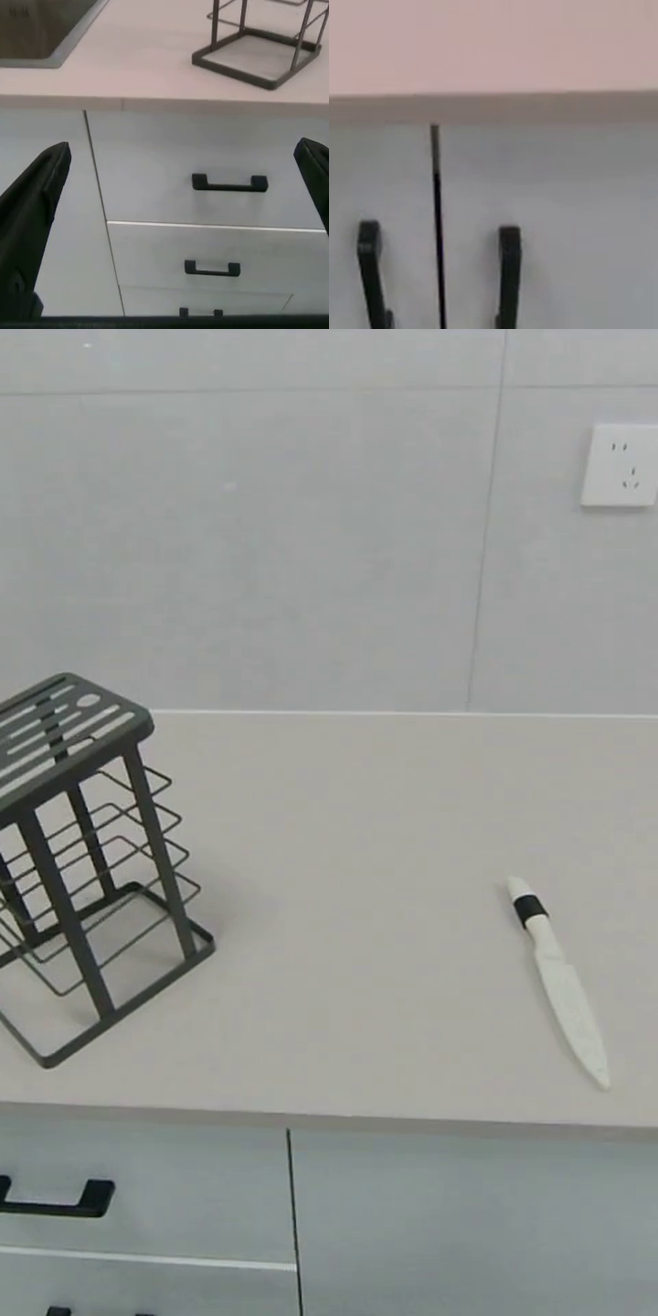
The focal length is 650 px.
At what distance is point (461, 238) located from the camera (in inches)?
13.66

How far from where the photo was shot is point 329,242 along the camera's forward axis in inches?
13.48

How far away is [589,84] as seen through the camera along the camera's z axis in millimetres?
289

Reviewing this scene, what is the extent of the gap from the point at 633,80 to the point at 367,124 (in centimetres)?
11.9

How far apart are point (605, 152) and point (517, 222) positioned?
0.061 metres

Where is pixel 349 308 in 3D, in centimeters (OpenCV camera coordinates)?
(-8.6, 8.5, 38.1)

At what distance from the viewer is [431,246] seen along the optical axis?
0.349 m

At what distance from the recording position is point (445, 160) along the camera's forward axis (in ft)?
1.018

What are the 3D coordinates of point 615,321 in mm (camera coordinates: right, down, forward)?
(71, 95, 397)

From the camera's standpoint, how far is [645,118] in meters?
0.293

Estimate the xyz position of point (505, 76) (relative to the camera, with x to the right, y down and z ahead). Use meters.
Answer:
(0.004, -0.039, 0.292)

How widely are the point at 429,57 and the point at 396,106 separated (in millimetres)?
34

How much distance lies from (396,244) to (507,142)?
8.9 centimetres

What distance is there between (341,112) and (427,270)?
0.117 meters

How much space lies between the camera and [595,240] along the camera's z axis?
351mm

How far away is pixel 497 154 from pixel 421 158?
36 millimetres

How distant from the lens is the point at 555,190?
32.6 centimetres

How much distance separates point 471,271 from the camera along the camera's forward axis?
1.194 feet
